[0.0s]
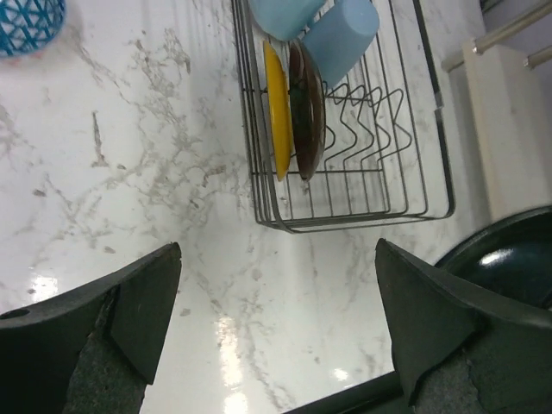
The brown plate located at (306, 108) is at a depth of 334 mm.
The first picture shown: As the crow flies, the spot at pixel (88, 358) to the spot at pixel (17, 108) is 360 mm.
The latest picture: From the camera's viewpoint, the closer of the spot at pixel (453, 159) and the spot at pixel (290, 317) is the spot at pixel (290, 317).
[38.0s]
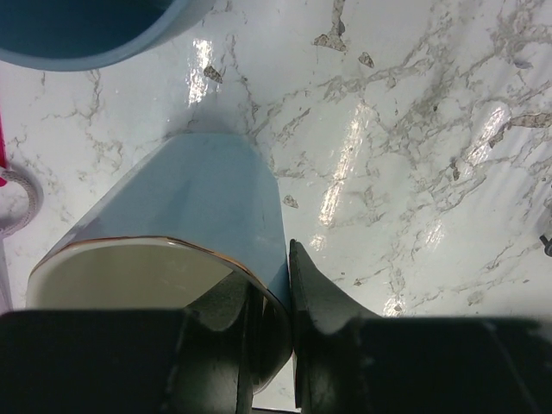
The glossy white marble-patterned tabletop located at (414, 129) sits 192 mm from the camera.
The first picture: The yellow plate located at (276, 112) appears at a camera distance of 308 mm.
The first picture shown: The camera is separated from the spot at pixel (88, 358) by 78 mm.
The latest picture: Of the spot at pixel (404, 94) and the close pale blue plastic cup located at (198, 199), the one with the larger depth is the spot at pixel (404, 94).
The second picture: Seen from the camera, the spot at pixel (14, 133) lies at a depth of 185 mm.
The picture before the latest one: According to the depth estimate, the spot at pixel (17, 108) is 332 mm from the camera.
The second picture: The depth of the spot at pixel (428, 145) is 197 mm.
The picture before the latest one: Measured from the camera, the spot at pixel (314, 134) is 334 mm away.
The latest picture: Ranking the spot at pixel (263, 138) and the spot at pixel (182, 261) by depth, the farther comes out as the spot at pixel (263, 138).
